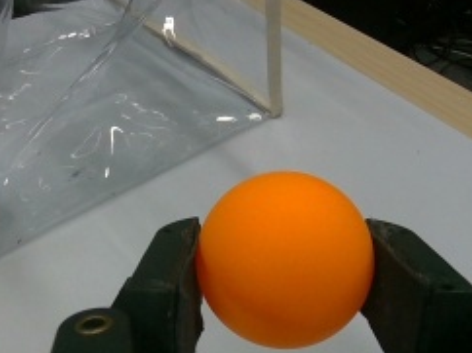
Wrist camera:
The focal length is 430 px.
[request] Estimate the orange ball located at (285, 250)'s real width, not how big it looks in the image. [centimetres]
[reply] 3.6 cm.
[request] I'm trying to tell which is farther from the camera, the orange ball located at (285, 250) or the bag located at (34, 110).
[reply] The bag.
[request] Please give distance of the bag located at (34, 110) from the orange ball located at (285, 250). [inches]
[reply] 12.7 in.
